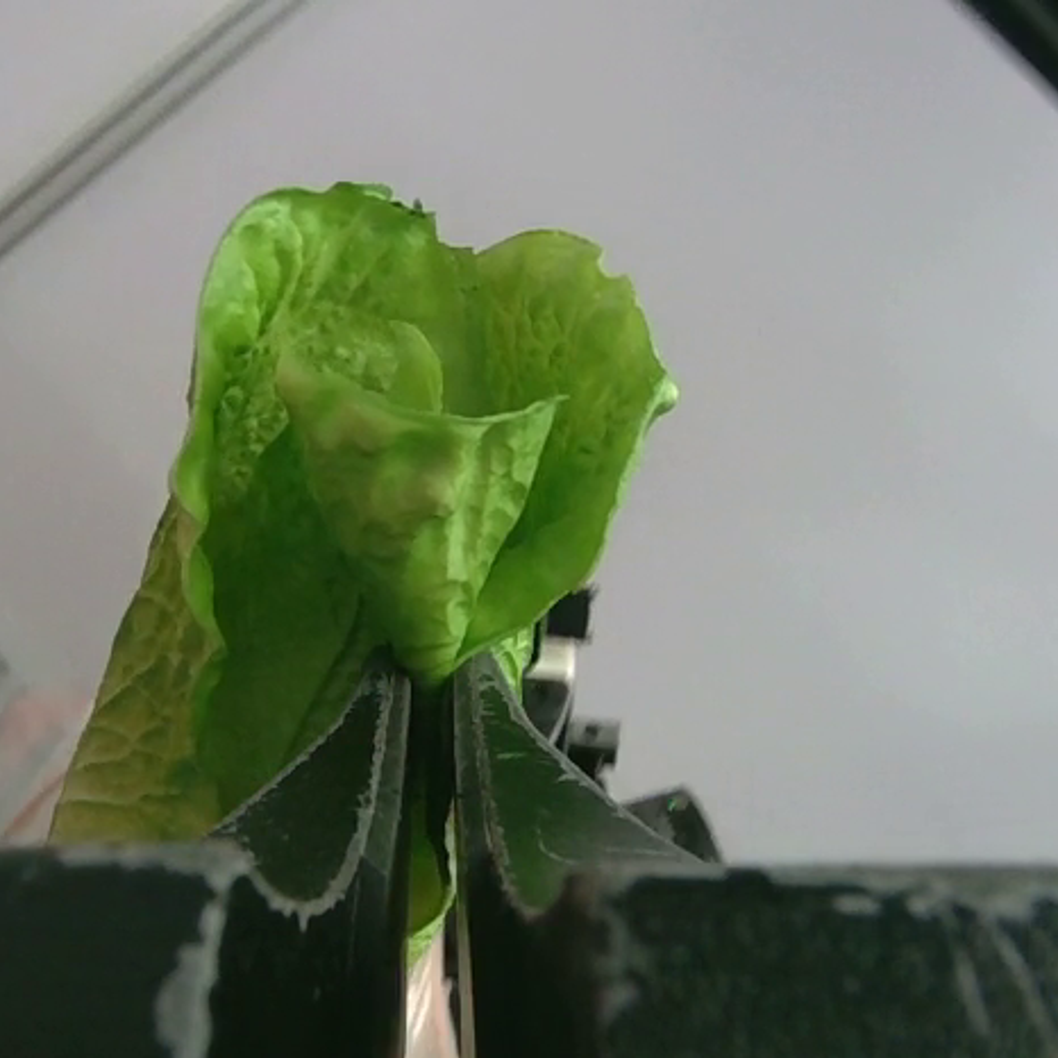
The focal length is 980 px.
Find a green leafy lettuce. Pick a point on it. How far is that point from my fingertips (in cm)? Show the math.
Where the fingertips would meet: at (433, 670), depth ≈ 14.9 cm
Green leafy lettuce: at (514, 362), depth ≈ 13.7 cm
Forward = object depth - fingertip depth = 13.7 - 14.9 = -1.2 cm
Right of the fingertips ≈ 1.1 cm
Down from the fingertips ≈ -4.4 cm
Straight-line distance = √(forward² + right² + down²) = √((-1.2)² + 1.1² + (-4.4)²) = 4.7 cm
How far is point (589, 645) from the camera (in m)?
0.764
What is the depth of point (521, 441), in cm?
12.1
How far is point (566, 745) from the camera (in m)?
0.340
